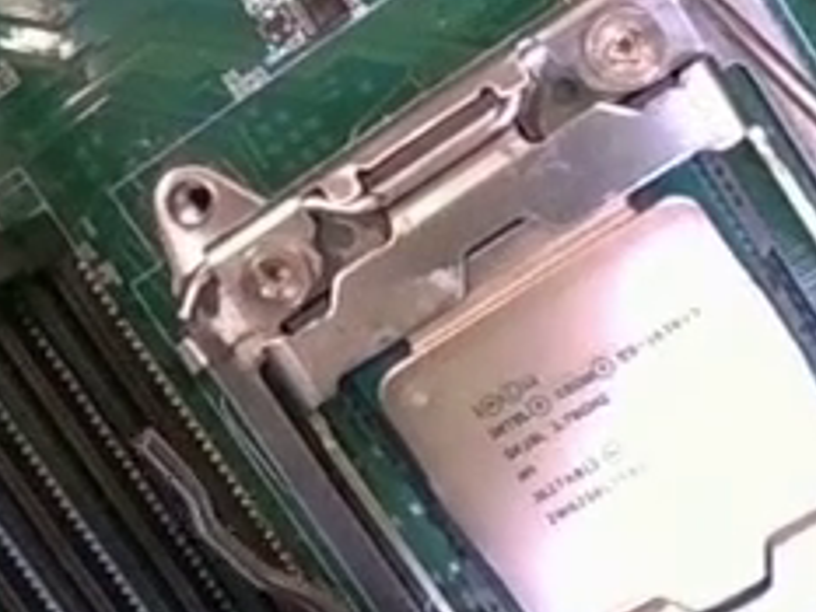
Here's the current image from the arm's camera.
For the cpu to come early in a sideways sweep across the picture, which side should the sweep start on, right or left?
Right
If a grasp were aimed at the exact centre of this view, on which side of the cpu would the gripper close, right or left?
Left
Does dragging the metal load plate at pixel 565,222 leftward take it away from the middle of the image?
No
